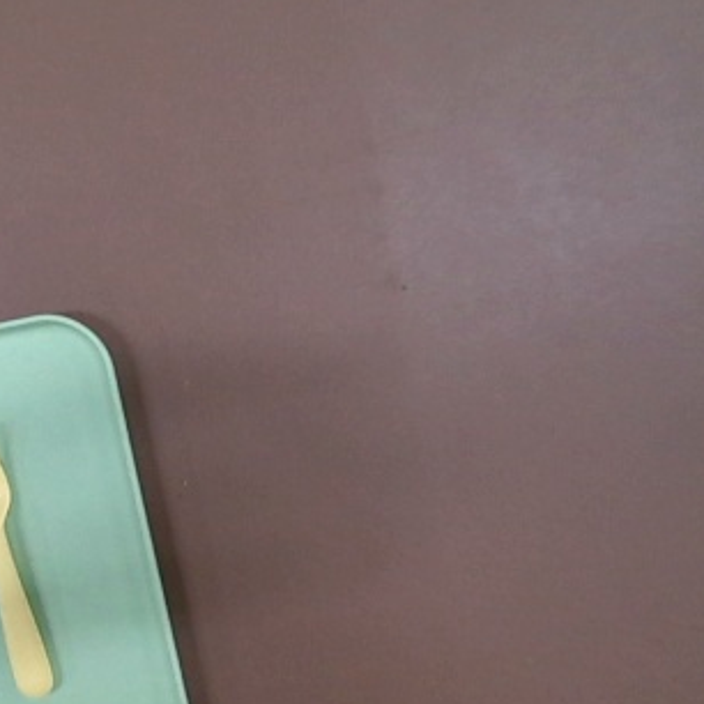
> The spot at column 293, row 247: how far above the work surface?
Roughly 0.0 in.
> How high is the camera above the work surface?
Roughly 18.6 in.
